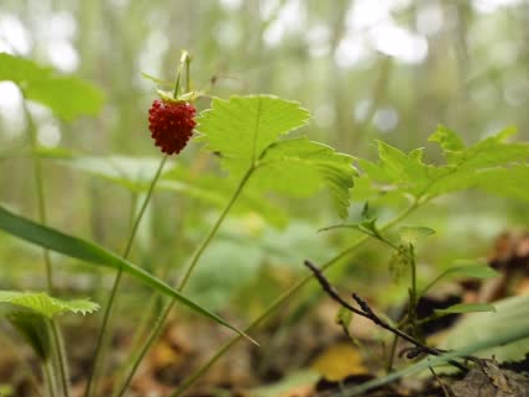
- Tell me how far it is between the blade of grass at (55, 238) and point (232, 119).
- 6.1 cm
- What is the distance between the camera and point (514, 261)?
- 25.0 cm
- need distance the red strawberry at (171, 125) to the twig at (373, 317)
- 6.9 cm
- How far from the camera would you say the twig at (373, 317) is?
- 15.1 cm
